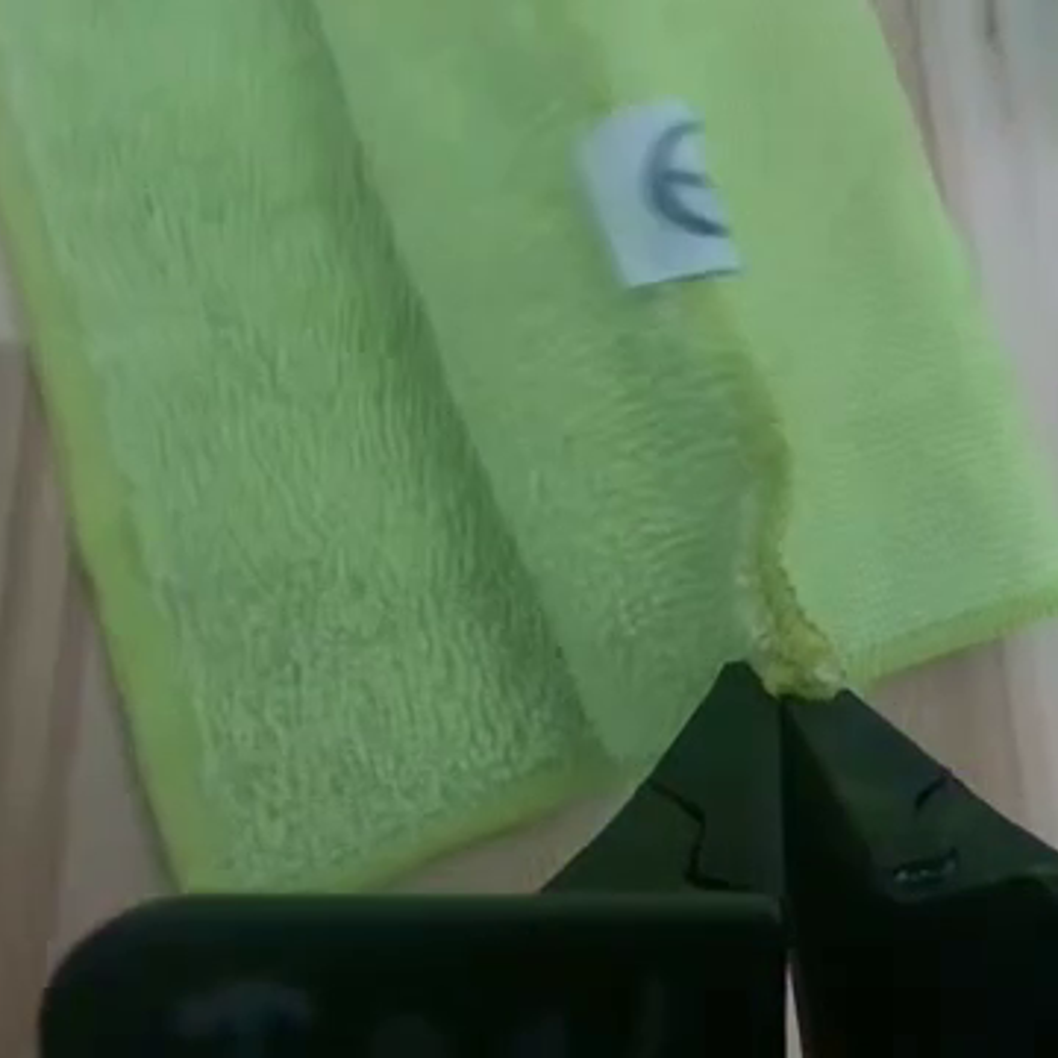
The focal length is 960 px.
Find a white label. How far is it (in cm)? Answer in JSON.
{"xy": [642, 151], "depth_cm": 12.6}
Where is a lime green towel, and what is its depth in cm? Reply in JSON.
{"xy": [486, 486], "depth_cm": 13.5}
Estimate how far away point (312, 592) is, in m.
0.122
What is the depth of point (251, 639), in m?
0.117
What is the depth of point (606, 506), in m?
0.123
